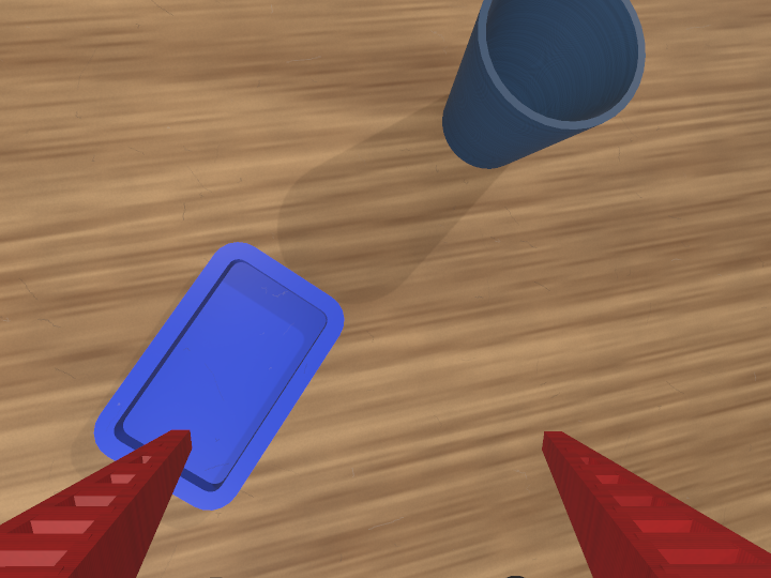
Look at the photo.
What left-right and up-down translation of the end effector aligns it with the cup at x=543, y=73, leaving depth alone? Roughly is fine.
right: 3 inches, up: 3 inches
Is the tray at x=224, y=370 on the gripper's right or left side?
left
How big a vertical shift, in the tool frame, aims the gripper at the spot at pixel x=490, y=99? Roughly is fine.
up: 3 inches
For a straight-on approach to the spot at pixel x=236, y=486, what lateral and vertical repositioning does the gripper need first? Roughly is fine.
left: 2 inches, down: 3 inches
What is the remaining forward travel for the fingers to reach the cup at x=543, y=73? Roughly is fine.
6 inches
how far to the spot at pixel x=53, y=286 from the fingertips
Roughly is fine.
7 inches
